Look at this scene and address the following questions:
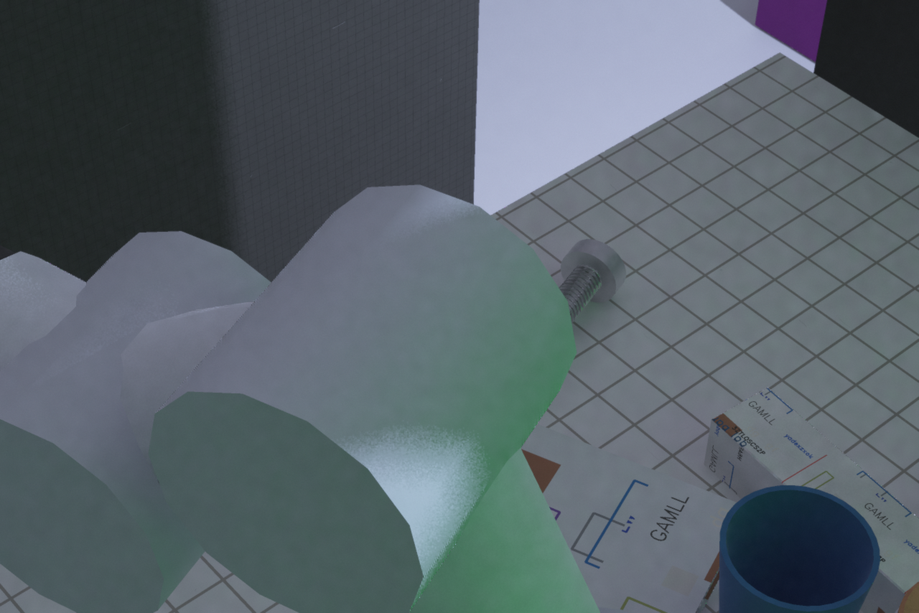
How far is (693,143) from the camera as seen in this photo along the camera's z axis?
1231mm

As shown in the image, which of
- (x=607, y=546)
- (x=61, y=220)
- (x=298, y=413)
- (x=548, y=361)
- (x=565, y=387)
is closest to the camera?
(x=298, y=413)

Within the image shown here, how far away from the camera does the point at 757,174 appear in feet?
3.963

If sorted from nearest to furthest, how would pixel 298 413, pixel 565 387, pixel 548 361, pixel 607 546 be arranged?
pixel 298 413
pixel 548 361
pixel 607 546
pixel 565 387

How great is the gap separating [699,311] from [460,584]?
21.02 inches

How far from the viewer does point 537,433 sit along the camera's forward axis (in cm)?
101.9

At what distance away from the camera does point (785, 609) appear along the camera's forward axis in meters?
0.830

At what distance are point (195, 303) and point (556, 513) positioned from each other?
0.357m

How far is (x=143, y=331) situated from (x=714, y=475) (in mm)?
451

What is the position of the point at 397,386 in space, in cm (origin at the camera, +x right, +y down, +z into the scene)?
(-1.9, 2.5, 56.1)

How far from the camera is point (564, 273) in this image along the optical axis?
111.5cm

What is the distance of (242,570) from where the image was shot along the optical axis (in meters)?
0.614

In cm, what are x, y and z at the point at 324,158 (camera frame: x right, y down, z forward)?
(-11.5, -12.7, 156.6)

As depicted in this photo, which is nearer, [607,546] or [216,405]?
[216,405]

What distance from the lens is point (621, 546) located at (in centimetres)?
96.3

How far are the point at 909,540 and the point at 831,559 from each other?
0.221ft

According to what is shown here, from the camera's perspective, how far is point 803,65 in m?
2.459

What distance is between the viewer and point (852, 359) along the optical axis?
42.79 inches

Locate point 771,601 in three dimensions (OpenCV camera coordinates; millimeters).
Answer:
(142, 135, 832)

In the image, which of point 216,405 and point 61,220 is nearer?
point 216,405

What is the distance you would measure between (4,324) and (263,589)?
0.479 feet

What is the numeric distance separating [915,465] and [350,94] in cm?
67.7
